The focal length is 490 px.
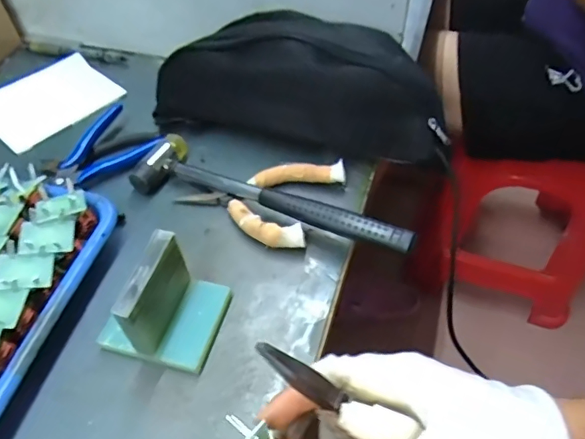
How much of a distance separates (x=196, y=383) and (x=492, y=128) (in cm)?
74.6

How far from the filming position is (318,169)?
0.43m

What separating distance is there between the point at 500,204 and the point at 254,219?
1218mm

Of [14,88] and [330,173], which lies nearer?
[330,173]

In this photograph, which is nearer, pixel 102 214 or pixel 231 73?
pixel 102 214

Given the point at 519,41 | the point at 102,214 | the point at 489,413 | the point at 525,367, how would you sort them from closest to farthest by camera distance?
the point at 489,413 < the point at 102,214 < the point at 519,41 < the point at 525,367

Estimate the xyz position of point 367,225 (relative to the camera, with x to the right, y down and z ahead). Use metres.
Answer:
(0.055, 0.005, 0.363)

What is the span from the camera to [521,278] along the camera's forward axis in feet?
3.54

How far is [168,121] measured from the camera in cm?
48.6

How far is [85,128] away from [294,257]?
26.3 cm

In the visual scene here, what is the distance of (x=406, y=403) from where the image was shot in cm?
23.1

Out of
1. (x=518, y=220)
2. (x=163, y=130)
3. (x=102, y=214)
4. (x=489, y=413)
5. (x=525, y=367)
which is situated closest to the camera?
(x=489, y=413)

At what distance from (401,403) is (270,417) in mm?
64

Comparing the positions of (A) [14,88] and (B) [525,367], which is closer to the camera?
(A) [14,88]

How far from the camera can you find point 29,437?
303mm

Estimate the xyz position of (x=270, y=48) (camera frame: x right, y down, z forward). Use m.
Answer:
(-0.019, -0.147, 0.420)

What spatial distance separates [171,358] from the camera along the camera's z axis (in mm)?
320

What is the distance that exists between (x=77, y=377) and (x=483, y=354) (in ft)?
3.83

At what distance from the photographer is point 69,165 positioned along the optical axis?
1.472 feet

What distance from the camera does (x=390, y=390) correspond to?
0.23 m

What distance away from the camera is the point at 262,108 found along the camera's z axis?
451mm

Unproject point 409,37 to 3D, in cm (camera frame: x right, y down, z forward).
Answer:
(14.1, -21.7, 58.6)

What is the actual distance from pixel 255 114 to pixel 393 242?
0.617ft
